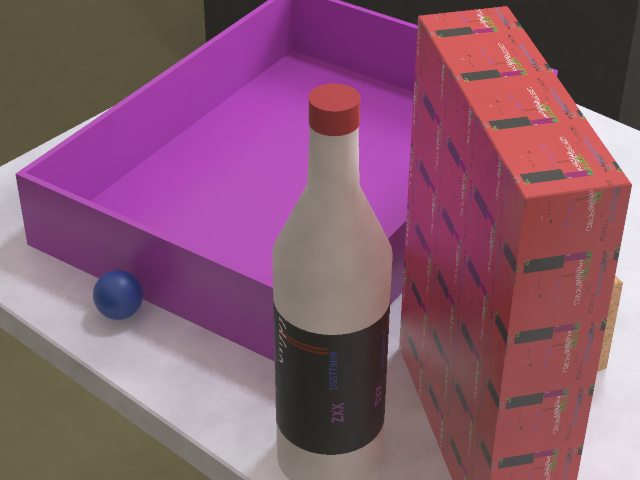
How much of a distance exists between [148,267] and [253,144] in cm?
24.0

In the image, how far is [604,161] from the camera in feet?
2.39

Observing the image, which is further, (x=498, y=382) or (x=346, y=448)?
(x=346, y=448)

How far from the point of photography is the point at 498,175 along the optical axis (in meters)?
0.74

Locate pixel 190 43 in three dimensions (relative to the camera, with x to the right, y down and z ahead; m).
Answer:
(-0.274, -0.415, 2.797)

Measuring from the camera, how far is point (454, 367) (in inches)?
34.85

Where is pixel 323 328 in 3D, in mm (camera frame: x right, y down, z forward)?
(2, 55, 826)

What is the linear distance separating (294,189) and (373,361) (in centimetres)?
36.6

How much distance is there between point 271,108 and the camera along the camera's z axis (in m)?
1.30

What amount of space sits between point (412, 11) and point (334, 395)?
55.30 inches

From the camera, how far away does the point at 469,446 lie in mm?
875

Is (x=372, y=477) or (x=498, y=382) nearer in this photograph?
(x=498, y=382)

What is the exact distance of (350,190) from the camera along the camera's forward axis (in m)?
0.79

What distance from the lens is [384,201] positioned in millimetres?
1184

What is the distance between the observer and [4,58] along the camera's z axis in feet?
9.01

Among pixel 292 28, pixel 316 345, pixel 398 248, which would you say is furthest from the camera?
pixel 292 28

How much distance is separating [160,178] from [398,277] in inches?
10.44
